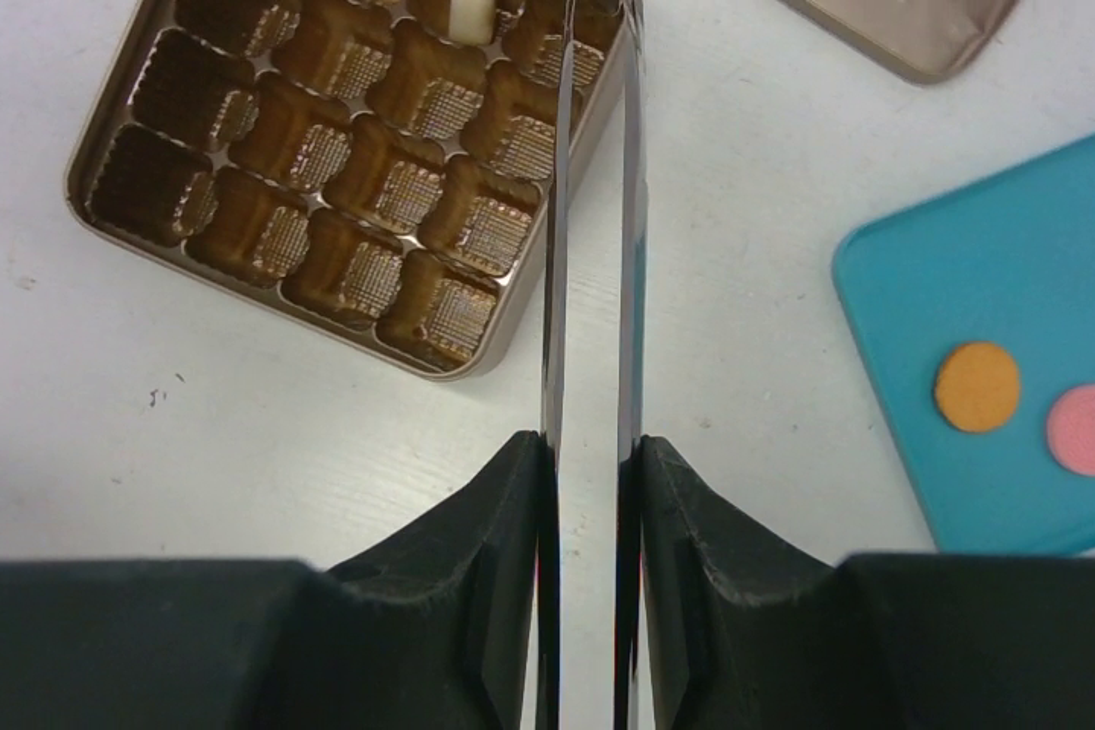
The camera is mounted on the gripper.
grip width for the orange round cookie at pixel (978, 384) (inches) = 1.6
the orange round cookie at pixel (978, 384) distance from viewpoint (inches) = 12.4
